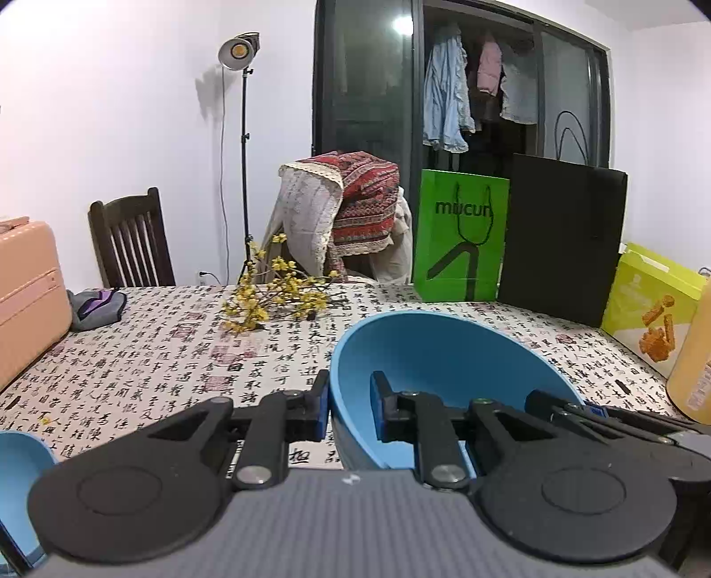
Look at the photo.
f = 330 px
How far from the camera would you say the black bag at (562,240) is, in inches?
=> The camera is 22.6 in from the black bag at (562,240).
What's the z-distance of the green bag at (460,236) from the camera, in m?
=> 0.639 m from the camera.
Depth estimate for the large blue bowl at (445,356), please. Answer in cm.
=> It's roughly 21.6 cm from the lens.
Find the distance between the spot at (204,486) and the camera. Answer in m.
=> 0.051 m from the camera.
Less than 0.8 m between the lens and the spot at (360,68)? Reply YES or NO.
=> NO
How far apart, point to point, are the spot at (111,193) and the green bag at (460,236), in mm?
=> Roughly 1040 mm.
